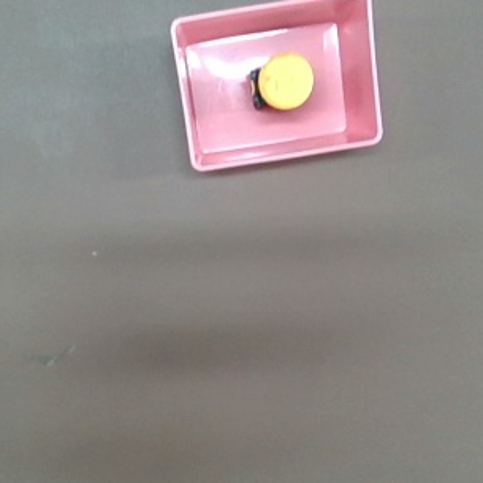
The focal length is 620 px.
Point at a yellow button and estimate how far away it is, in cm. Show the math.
Location: (284, 76)
Endpoints: (285, 53), (285, 110)
Apparent size = 110 − 53 = 57 px
Actual size ≈ 3.9 cm
Distance = focal length × actual size ÷ apparent size = 620 × 3.9 ÷ 57 = 42.4 cm
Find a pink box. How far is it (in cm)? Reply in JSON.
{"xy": [330, 29], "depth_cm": 50.0}
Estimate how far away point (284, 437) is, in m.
0.59
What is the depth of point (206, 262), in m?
0.55
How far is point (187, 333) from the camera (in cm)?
56.2
